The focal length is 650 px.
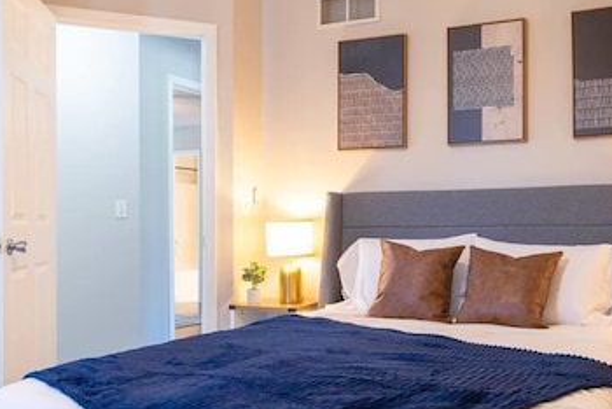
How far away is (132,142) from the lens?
467cm

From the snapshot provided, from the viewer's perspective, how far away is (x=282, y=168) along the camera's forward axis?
4.08 m

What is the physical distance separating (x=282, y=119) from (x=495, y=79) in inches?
53.9

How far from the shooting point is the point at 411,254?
10.00 feet

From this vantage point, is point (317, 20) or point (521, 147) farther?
point (317, 20)

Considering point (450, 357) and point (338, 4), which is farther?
point (338, 4)

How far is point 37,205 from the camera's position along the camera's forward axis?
3.19 m

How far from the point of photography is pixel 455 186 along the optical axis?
11.4 feet

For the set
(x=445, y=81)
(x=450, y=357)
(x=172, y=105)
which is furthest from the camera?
(x=172, y=105)

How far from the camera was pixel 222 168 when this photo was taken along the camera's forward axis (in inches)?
153

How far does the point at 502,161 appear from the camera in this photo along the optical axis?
334 cm

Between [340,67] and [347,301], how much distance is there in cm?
140

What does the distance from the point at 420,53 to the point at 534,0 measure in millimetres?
672

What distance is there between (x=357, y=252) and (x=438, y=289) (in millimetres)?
659

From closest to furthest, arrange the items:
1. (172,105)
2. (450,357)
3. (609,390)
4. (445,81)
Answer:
1. (609,390)
2. (450,357)
3. (445,81)
4. (172,105)

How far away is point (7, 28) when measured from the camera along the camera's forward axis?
288cm

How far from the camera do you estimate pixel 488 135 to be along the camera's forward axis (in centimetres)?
336

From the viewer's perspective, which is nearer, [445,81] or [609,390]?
[609,390]

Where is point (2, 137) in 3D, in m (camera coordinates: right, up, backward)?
(-1.19, 0.26, -2.80)

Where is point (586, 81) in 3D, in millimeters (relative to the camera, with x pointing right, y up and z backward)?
(1409, 622, -3104)

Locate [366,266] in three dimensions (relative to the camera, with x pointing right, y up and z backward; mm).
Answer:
(317, -321, -3315)

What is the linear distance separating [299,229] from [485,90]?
131 centimetres

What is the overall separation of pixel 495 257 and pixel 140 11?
2405 mm
